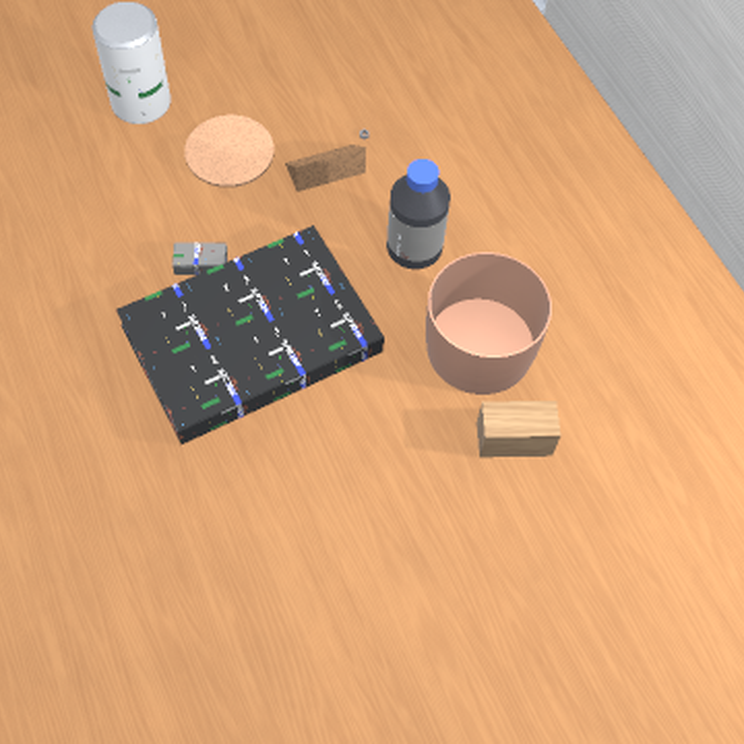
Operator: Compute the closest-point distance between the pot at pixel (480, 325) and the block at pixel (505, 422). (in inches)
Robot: 1.0
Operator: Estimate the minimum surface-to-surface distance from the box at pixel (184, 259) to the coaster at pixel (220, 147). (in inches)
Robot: 3.3
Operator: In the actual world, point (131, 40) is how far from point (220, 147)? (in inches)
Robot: 5.9
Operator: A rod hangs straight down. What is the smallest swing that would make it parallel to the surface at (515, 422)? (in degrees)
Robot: 90
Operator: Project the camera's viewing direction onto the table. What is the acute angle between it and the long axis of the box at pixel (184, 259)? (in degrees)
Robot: 86
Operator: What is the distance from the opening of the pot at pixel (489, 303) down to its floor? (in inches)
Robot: 2.9
